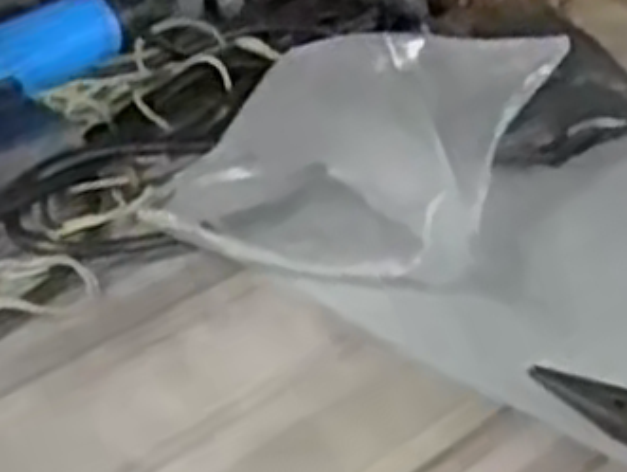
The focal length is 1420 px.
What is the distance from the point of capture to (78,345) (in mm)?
537

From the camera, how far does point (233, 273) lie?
583 mm

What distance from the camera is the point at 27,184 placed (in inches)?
24.37

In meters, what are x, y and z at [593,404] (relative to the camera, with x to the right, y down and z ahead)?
(0.098, 0.059, 0.487)

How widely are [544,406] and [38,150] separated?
10.23 inches

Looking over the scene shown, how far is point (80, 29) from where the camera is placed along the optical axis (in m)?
0.664

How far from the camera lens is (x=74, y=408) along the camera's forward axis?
507 millimetres

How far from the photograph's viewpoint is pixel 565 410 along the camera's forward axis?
1.611ft

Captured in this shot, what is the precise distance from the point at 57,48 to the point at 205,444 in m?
0.240

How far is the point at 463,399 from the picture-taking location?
510 mm

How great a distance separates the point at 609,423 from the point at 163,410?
0.157m

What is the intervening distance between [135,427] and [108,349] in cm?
4.7

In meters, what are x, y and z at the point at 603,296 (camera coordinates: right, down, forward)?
(0.116, 0.024, 0.562)

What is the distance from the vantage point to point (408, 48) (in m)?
0.666

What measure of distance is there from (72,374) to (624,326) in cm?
21.0

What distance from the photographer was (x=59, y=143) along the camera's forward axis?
0.636 meters

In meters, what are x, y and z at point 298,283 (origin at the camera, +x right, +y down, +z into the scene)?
(-0.006, 0.019, 0.574)

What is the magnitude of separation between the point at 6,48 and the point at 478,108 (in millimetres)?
210
